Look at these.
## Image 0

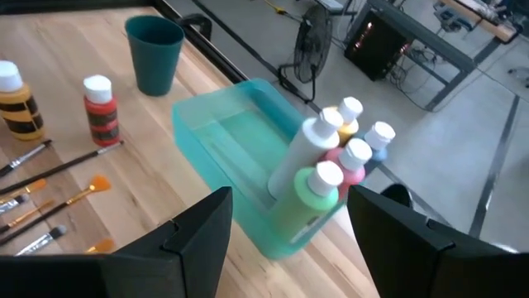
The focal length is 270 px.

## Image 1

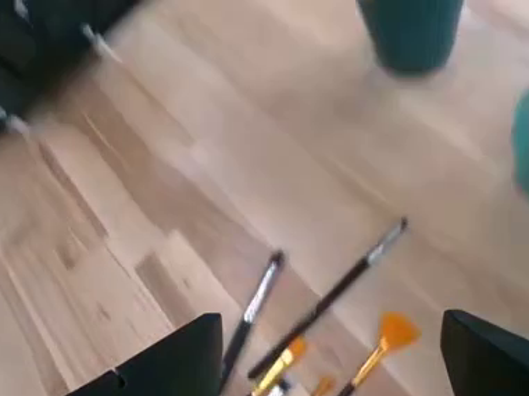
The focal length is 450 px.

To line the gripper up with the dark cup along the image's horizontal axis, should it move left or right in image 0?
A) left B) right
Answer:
A)
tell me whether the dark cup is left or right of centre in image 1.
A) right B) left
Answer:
A)
